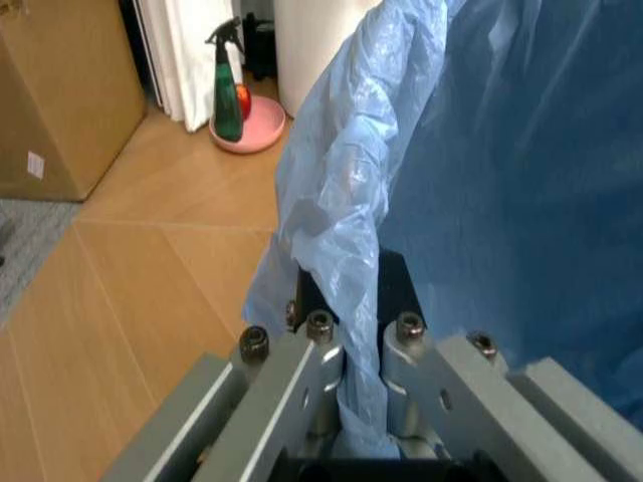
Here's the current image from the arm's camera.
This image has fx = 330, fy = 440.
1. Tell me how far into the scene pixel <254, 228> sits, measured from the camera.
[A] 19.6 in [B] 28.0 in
B
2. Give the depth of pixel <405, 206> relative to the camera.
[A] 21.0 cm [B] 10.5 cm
A
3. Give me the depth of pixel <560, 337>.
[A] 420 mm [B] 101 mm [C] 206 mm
C
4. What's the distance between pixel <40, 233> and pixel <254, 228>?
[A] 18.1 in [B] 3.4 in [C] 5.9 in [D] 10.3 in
A
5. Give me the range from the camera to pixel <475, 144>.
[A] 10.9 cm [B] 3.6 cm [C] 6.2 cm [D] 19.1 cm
D
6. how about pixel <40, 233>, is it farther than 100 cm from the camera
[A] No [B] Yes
A
